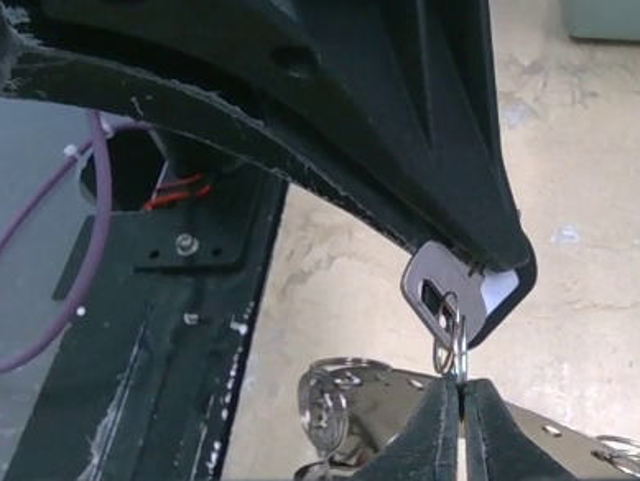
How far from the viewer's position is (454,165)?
17.0 cm

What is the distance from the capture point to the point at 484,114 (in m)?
0.179

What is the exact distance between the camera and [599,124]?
451 mm

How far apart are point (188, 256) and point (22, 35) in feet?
1.066

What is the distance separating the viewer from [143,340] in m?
0.436

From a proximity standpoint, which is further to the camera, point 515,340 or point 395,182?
point 515,340

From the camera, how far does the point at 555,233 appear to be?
407 mm

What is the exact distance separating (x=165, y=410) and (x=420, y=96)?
0.290m

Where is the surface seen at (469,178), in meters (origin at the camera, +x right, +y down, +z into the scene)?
(0.037, -0.015, 0.173)

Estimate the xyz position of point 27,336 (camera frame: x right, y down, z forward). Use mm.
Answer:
(-167, 57, 462)

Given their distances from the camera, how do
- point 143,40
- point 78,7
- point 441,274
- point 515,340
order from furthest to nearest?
1. point 515,340
2. point 441,274
3. point 143,40
4. point 78,7

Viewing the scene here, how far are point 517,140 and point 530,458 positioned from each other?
39.7cm

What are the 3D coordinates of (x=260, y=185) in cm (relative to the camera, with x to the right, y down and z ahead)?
(-3.6, -3.6, 48.3)

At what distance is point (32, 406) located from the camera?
427 mm

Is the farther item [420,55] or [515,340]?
[515,340]

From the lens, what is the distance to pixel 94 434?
406 mm

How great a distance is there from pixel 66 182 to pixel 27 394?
0.534 feet

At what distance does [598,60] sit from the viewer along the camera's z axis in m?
0.488

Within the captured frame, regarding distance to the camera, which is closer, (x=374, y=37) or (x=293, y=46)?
(x=293, y=46)

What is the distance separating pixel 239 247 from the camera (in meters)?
0.455

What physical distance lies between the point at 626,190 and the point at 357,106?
31.8cm

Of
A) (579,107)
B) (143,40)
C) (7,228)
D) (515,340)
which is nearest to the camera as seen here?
(143,40)

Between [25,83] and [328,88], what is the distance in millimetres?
57
